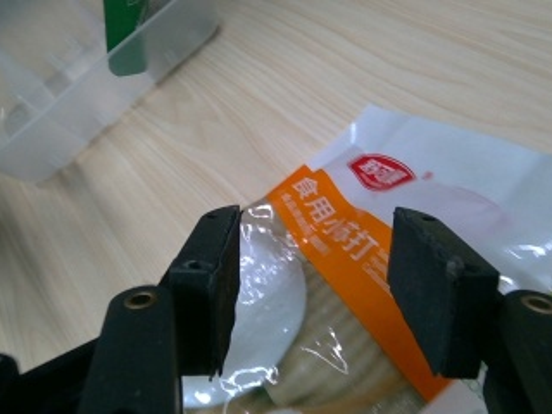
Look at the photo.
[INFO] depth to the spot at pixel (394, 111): 239 mm.
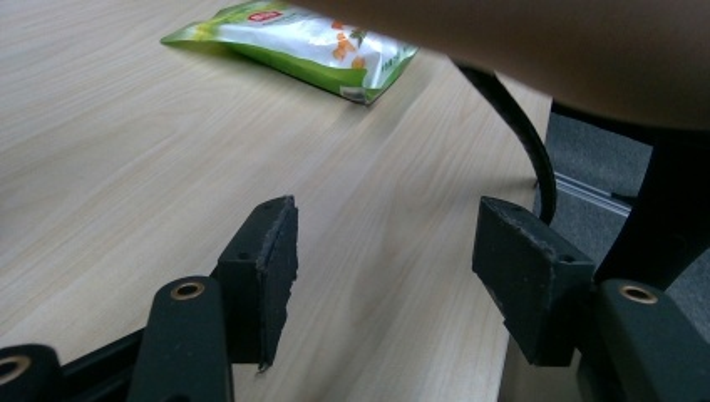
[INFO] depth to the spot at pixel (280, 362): 152 mm.
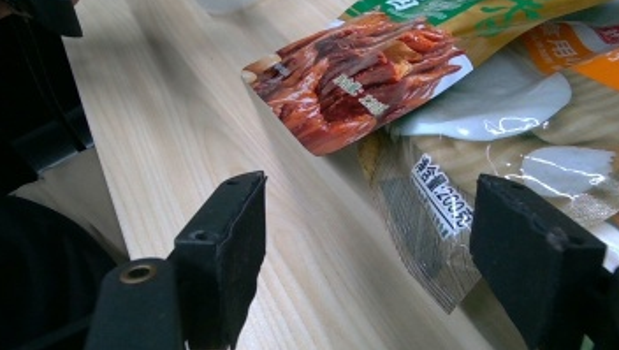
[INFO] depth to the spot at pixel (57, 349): 66 mm.
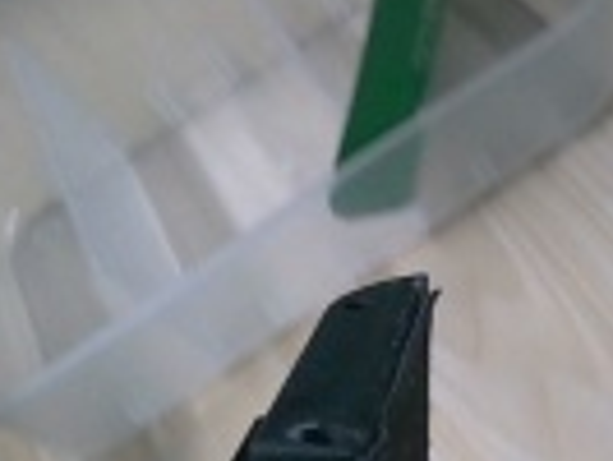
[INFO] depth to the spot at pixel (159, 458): 318 mm.
